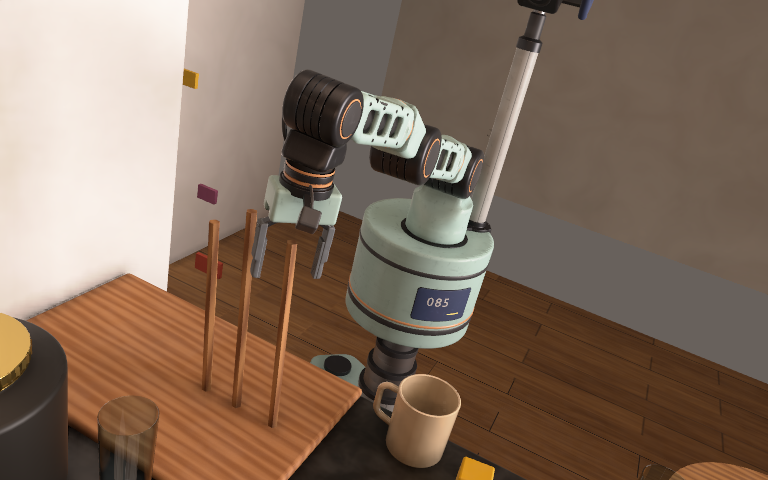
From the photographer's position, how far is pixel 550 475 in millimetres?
2311

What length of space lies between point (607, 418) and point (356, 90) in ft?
7.857

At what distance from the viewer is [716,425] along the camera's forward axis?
2819 mm

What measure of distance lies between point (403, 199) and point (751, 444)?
6.964 feet

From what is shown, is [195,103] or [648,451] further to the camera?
[195,103]

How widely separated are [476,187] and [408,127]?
0.682m

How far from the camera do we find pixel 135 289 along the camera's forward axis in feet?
4.004

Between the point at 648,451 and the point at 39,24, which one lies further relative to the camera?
the point at 648,451

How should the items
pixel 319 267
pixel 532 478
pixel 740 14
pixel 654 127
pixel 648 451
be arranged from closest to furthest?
pixel 319 267
pixel 532 478
pixel 648 451
pixel 740 14
pixel 654 127

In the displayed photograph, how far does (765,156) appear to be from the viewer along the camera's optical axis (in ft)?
13.377

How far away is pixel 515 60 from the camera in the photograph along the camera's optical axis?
1.469m

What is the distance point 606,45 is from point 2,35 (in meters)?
4.109

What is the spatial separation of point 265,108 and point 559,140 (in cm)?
232.4

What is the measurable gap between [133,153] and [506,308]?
252.1cm

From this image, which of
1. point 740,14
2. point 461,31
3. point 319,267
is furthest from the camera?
point 461,31

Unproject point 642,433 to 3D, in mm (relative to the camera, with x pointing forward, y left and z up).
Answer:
(2652, -1095, -820)

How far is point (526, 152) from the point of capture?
186.38 inches

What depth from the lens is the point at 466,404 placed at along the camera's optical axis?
8.439 feet

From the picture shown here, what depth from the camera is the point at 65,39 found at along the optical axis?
0.953 m

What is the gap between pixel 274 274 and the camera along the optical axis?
124.39 inches

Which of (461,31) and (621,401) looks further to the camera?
(461,31)

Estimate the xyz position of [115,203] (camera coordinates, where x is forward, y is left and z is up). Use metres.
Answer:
(1.176, 0.504, 0.069)

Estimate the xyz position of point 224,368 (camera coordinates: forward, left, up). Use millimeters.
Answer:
(1072, 273, -220)
